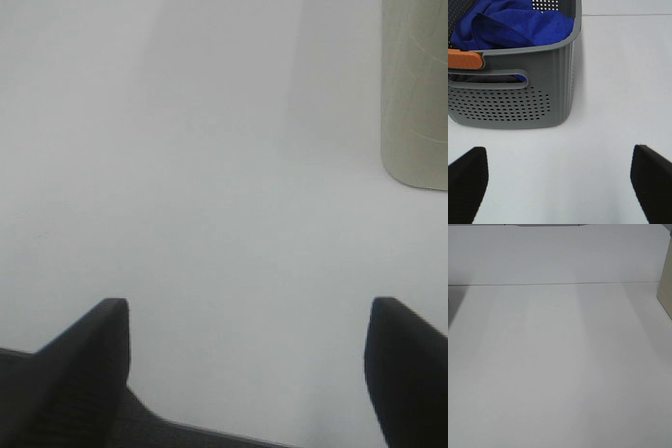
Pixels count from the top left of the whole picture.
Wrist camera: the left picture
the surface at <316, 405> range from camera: 31 cm
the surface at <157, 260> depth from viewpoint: 37 cm
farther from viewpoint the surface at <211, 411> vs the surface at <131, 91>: The surface at <131, 91>
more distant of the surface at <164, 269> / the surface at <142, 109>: The surface at <142, 109>
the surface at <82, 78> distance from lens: 47 cm
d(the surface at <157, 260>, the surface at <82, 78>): 21 cm
